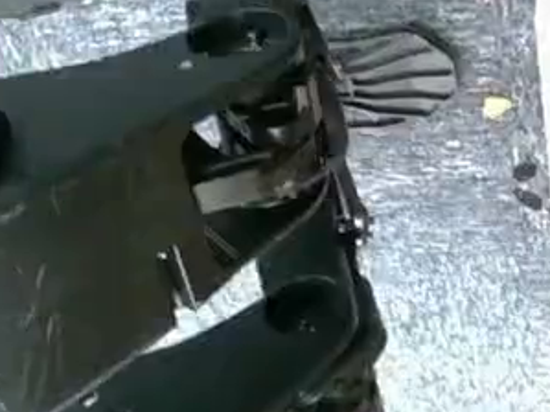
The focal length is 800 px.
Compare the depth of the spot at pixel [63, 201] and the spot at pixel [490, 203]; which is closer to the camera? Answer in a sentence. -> The spot at pixel [63, 201] is nearer the lens.
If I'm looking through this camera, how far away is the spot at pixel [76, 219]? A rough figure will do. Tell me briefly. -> About 325 millimeters.
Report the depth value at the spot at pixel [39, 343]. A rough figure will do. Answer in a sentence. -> I'd estimate 327 millimeters.
